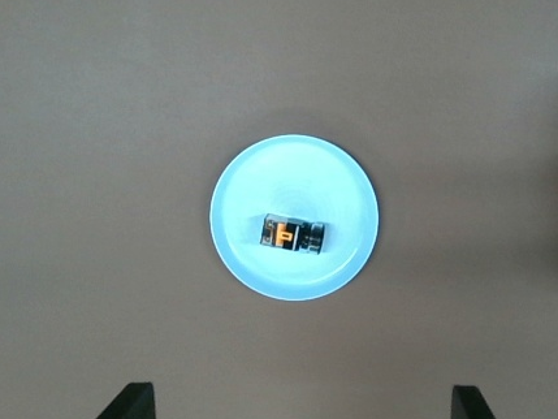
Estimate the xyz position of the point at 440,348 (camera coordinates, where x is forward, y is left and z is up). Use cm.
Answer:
(58.3, -19.3, -16.6)

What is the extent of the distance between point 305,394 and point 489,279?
0.263 metres

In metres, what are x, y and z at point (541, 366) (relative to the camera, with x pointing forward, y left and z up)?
(0.575, -0.318, -0.191)

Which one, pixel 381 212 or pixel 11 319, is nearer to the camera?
pixel 381 212

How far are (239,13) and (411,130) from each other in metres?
0.223

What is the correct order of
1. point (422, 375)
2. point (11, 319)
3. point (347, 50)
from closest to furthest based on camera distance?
point (347, 50)
point (422, 375)
point (11, 319)

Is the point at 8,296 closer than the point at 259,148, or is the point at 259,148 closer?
the point at 259,148

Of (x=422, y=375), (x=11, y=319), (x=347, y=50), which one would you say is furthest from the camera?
(x=11, y=319)

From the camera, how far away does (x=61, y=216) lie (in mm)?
603

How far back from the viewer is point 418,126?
546 millimetres

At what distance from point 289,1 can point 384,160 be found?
197mm

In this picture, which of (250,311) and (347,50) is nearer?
(347,50)

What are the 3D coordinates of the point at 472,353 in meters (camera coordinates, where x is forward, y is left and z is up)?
(0.581, -0.233, -0.173)

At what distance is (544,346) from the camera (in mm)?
571

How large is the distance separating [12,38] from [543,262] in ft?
2.100

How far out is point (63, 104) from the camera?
582mm

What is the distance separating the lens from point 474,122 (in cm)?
53.9

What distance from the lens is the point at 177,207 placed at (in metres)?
0.588

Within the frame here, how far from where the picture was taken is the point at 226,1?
0.547m

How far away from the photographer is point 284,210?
0.574 m

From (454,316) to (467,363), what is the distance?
0.063 meters

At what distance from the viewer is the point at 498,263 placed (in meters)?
0.560

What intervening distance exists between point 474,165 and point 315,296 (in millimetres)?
231
